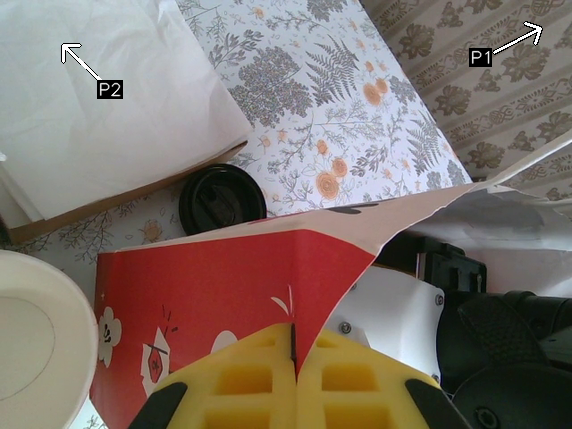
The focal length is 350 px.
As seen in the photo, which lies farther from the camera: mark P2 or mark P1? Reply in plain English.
Comparing how far mark P2 and mark P1 are from the camera, the farther is mark P1.
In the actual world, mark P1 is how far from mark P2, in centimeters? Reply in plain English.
A straight line from mark P1 to mark P2 would be 68.5 cm long.
